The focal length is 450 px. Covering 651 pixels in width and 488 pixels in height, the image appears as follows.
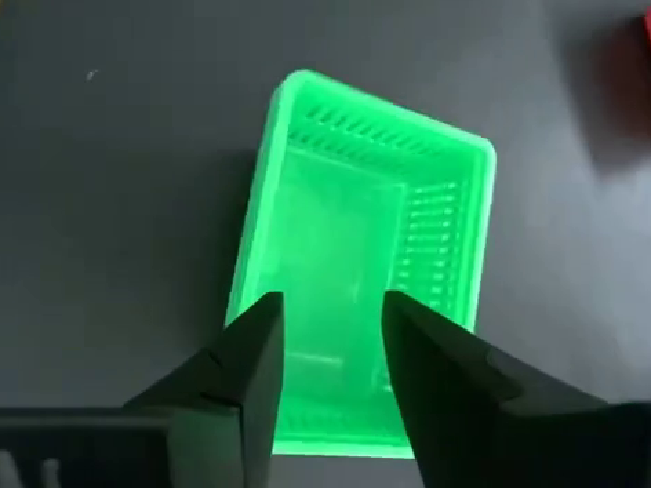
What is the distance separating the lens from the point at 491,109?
0.319 meters

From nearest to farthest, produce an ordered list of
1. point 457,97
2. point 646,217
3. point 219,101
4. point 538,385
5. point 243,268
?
point 538,385
point 243,268
point 219,101
point 457,97
point 646,217

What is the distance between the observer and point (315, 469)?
0.825ft

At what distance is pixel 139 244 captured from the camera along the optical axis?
0.719ft

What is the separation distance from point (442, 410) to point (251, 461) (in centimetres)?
3.3

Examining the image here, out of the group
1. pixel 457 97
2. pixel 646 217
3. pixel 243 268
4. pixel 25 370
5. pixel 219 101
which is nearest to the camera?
pixel 243 268

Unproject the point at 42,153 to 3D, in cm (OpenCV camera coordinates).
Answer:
(-13.2, -4.2, 20.3)

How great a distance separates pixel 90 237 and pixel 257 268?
0.096 m

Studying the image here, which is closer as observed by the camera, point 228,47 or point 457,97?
point 228,47

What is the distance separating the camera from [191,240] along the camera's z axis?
0.753ft

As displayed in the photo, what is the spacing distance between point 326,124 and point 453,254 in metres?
0.089

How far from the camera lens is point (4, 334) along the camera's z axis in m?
0.193

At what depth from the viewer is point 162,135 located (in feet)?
0.741

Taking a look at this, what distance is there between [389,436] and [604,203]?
0.275 meters

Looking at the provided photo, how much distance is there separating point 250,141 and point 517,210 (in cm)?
19.7

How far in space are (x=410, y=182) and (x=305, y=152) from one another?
0.206 ft

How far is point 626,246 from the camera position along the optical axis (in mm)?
373

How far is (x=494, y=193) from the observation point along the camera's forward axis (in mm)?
316

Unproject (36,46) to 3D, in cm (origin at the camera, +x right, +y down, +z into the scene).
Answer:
(-13.6, -9.3, 20.4)

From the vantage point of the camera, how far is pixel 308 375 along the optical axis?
0.246 metres

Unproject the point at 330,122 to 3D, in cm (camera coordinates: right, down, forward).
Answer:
(0.2, -5.9, 21.9)

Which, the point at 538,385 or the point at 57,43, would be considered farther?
the point at 57,43

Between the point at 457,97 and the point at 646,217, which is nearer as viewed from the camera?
the point at 457,97
